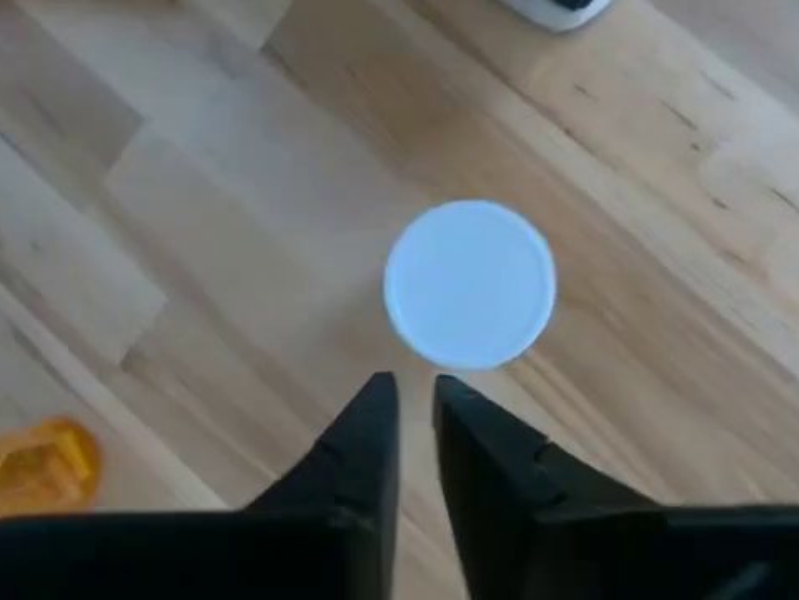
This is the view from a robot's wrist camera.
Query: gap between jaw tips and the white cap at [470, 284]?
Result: 25 millimeters
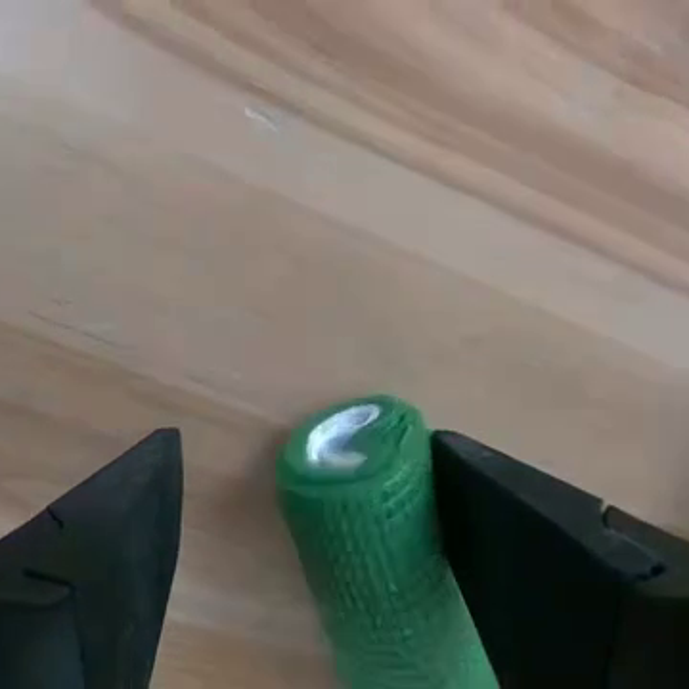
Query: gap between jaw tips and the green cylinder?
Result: 18 millimeters
